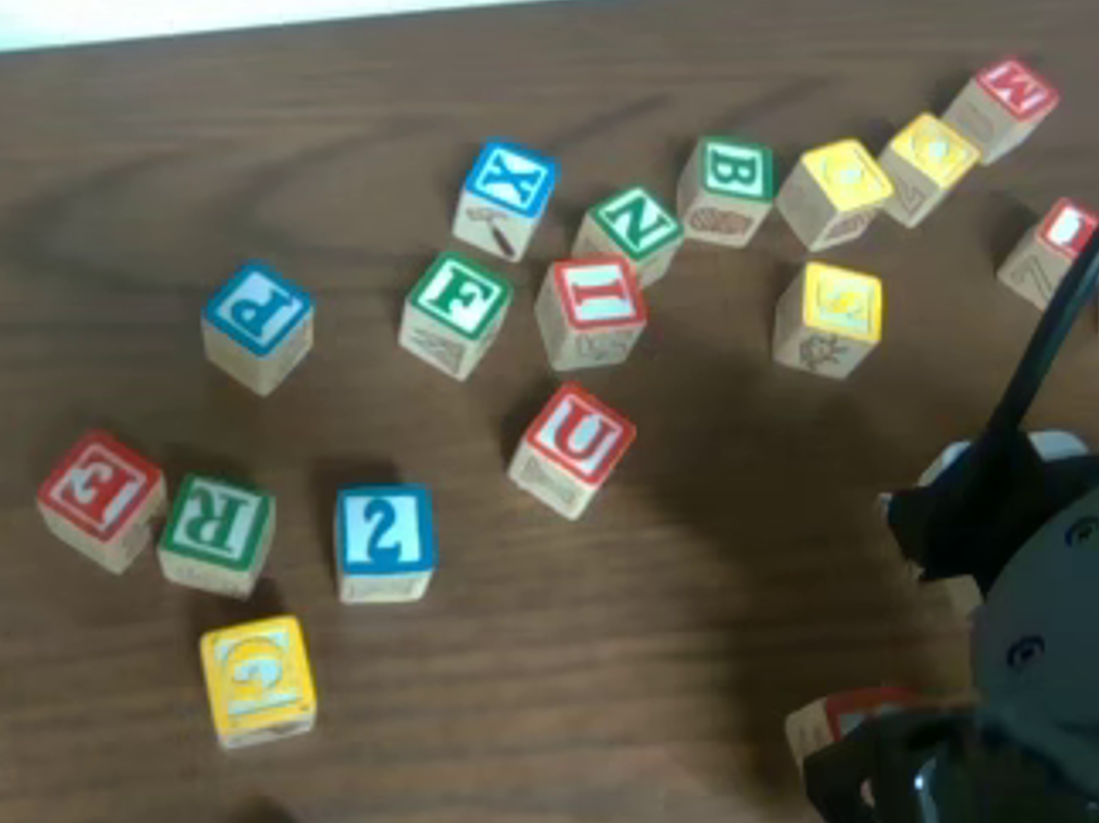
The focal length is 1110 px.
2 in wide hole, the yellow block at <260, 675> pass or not yes
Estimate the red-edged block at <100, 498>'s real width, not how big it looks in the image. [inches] 1.4
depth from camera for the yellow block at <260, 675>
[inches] 13.0
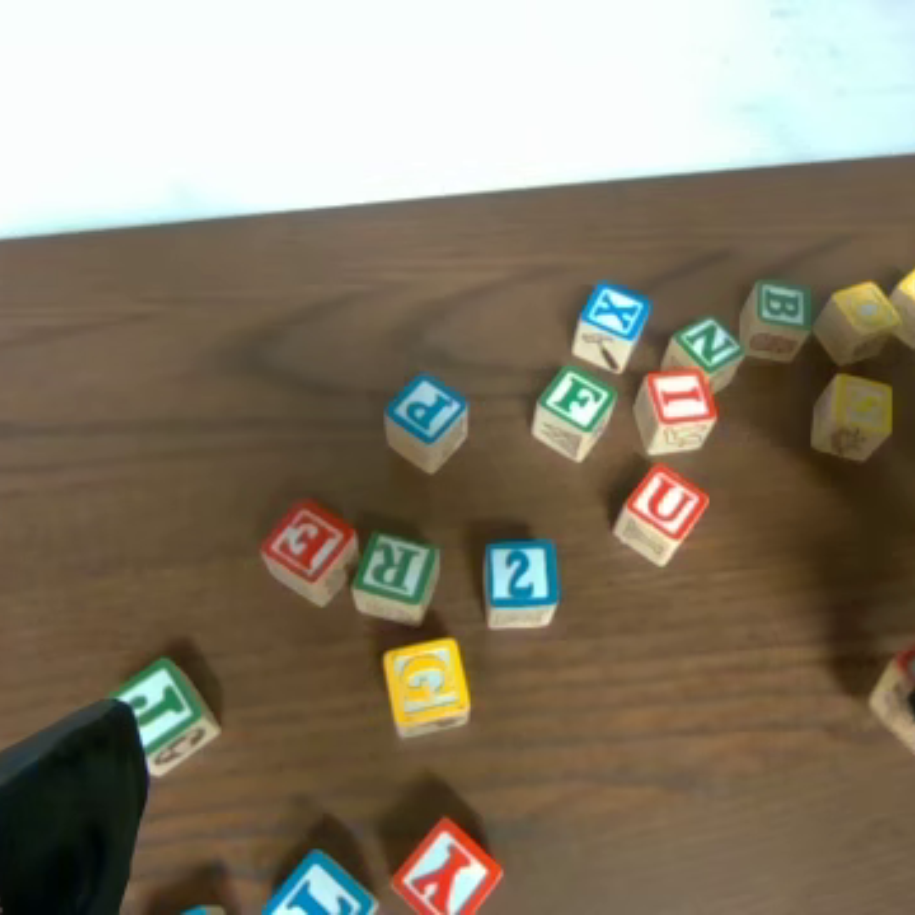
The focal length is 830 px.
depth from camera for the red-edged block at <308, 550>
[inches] 13.8
